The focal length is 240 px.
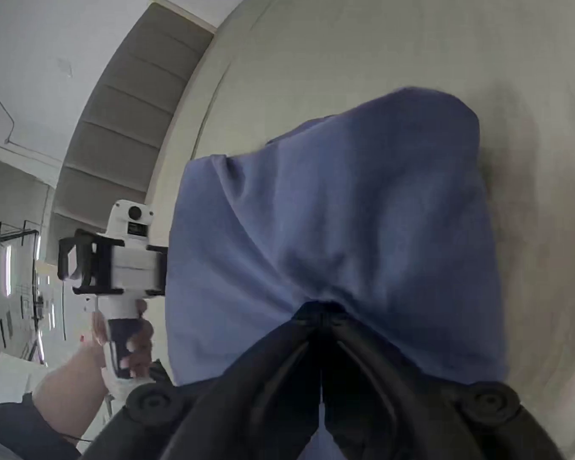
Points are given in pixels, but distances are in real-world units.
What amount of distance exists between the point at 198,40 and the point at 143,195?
71.5cm

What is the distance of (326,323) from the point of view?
0.295ft

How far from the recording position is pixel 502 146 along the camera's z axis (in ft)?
0.209

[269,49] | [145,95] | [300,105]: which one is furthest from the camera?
[145,95]

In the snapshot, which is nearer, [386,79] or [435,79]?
[435,79]

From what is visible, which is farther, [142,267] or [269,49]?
[269,49]

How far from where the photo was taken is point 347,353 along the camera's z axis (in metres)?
0.074

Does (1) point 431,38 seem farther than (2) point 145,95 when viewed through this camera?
No

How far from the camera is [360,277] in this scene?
97mm

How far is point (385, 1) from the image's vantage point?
11.8cm

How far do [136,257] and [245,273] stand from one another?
132 mm

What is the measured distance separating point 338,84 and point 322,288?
0.129 metres

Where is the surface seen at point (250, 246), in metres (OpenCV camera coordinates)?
(-0.023, 0.011, 0.150)

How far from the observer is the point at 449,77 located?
0.082 m

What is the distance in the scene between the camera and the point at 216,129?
298mm

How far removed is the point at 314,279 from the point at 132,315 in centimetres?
23.1

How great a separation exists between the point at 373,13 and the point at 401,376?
0.223m

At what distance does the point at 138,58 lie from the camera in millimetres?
668

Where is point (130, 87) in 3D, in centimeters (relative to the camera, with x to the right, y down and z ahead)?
(-61.1, -50.1, 67.8)

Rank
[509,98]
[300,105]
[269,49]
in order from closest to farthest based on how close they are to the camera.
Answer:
[509,98]
[300,105]
[269,49]

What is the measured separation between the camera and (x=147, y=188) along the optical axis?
788mm

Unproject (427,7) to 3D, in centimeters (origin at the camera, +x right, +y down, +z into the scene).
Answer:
(8.6, -14.3, 9.0)

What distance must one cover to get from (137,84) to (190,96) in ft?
1.158
